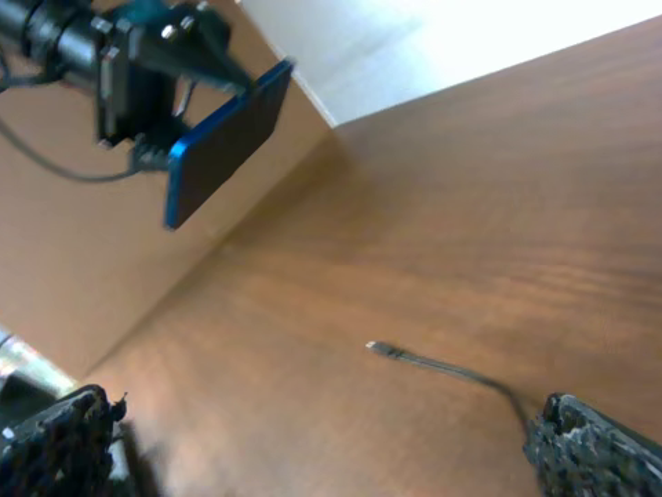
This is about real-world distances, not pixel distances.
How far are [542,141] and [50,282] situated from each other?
2.833ft

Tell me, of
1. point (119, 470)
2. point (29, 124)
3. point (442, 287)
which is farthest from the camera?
point (29, 124)

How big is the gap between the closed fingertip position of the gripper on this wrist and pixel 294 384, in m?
0.344

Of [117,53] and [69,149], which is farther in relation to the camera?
[69,149]

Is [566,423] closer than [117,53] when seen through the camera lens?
Yes

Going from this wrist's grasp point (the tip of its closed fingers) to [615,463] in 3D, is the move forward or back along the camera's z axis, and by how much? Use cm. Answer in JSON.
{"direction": "back", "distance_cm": 2.4}

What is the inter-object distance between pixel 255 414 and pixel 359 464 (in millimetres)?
151

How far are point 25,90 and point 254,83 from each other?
75.1cm

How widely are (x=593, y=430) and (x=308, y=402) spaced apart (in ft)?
1.106

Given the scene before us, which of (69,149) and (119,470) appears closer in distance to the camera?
(119,470)

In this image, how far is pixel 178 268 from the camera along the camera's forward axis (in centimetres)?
96.1

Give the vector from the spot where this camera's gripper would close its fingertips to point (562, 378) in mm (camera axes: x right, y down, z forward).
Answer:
(135, 41, 166)

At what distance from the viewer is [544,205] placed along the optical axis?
1.274 ft

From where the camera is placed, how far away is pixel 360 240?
566 mm

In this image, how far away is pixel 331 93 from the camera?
1.053 metres

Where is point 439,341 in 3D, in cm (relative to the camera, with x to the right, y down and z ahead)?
(8.3, 7.2, 34.6)

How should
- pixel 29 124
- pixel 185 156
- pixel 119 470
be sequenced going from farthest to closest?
pixel 29 124
pixel 119 470
pixel 185 156

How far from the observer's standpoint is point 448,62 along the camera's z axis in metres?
0.765

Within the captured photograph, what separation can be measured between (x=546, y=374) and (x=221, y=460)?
293mm

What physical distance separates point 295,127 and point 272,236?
1.321 feet

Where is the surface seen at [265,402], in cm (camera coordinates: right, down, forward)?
(-6.3, 14.8, 43.2)

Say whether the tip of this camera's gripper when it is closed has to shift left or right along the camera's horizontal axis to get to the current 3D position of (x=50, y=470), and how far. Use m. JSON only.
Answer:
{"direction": "left", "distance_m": 0.047}

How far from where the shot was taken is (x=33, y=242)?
0.832 metres

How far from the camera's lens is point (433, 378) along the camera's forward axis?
0.322m

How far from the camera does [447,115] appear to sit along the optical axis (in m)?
0.705

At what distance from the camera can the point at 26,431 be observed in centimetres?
7.1

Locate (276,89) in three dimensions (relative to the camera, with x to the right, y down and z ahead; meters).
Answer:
(-0.043, -0.125, 0.351)
